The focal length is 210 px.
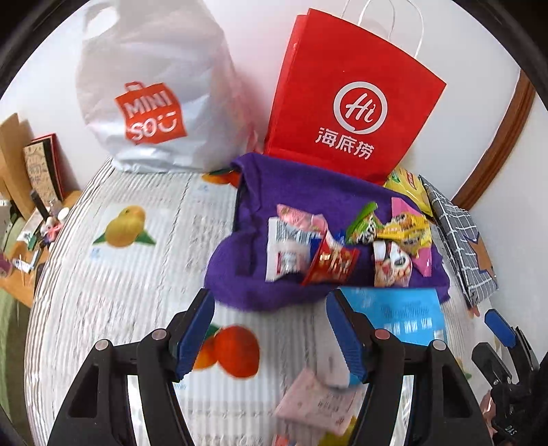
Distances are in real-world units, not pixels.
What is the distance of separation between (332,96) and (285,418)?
0.37 meters

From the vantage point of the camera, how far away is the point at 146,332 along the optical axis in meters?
0.16

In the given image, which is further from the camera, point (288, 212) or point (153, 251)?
point (288, 212)

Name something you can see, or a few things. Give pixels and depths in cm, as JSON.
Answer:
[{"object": "fruit-printed sheet", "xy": [137, 292], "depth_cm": 17.8}, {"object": "white plastic shopping bag", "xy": [151, 86], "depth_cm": 16.0}, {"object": "pale pink packet", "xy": [308, 403], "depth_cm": 14.2}, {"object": "purple cloth", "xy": [260, 185], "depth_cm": 30.1}]

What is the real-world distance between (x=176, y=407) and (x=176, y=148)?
11.05 inches

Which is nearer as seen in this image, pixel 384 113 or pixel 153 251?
pixel 153 251

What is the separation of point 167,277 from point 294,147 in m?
0.25

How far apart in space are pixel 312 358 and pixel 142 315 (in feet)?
0.56

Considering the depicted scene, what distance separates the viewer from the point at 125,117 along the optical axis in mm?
195

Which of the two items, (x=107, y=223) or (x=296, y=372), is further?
(x=107, y=223)

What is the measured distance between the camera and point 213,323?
7.20 inches

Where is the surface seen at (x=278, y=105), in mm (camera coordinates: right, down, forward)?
(11, -184, 251)

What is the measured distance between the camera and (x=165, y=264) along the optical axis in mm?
205

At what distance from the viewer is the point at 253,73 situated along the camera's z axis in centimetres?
28.8

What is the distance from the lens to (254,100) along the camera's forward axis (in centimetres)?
32.9

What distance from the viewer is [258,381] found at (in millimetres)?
159

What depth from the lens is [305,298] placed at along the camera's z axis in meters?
0.20

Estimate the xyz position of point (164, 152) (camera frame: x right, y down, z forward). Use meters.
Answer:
(-0.147, -0.119, 0.250)
